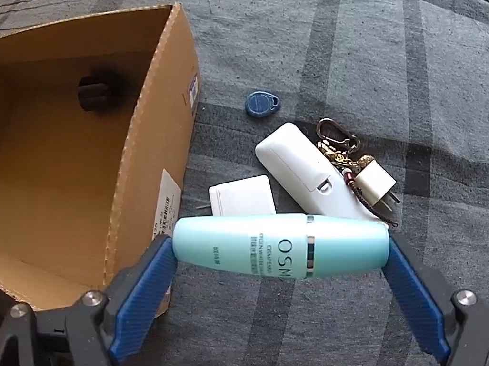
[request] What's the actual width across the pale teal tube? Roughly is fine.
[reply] For the pale teal tube, the width is 1 inch.
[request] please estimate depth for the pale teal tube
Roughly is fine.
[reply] The estimated depth of the pale teal tube from the camera is 4 inches.
